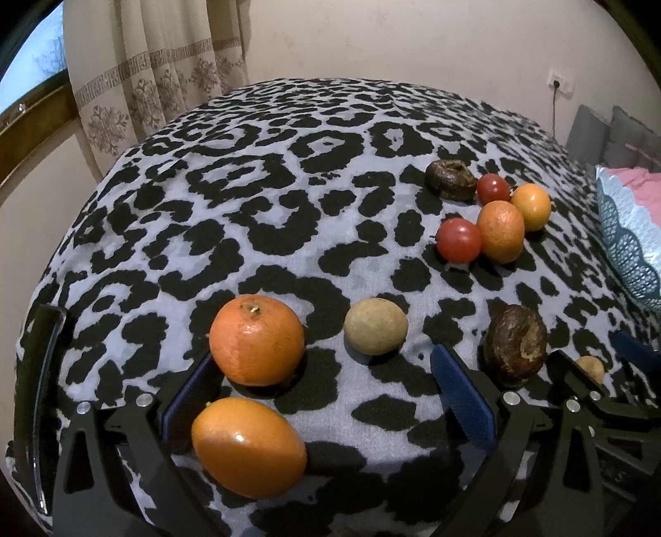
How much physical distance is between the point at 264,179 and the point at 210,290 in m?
0.103

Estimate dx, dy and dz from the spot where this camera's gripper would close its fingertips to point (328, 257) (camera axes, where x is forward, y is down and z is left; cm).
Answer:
(1.3, -4.4, -0.1)

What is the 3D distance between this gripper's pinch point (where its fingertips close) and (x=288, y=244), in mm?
59

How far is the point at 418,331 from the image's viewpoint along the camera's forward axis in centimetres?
11.6

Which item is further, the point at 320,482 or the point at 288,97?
the point at 288,97

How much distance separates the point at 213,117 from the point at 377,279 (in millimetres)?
322

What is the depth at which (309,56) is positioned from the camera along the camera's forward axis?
2.684 ft

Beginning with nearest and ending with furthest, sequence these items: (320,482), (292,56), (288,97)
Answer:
1. (320,482)
2. (288,97)
3. (292,56)

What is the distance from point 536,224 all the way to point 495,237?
6.8 centimetres

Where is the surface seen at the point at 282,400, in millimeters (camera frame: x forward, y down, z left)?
(97, 54, 19)

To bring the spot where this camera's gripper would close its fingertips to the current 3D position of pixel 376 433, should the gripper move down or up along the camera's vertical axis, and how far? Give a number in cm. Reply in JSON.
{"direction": "down", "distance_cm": 3.1}

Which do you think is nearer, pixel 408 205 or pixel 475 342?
pixel 475 342

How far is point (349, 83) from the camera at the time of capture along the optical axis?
36.2 centimetres

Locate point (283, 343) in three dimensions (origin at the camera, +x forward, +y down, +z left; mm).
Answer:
(90, 26, 16)

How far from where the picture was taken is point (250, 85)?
0.388 meters

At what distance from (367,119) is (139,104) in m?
0.572

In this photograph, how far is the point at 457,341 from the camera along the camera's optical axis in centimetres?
11.2

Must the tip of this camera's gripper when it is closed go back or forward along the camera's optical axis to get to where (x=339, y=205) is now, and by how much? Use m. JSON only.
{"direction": "forward", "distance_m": 0.038}

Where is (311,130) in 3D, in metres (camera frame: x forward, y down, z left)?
(0.234, -0.147, 0.016)

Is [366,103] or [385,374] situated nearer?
[385,374]

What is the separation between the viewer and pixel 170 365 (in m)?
0.103

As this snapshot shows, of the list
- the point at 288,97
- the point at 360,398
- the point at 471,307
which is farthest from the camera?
the point at 288,97

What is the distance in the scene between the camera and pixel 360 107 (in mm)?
278

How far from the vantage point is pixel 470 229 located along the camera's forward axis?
0.416 ft

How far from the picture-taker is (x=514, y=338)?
9.0cm

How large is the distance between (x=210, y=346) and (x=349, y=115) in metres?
0.276

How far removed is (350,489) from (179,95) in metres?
0.909
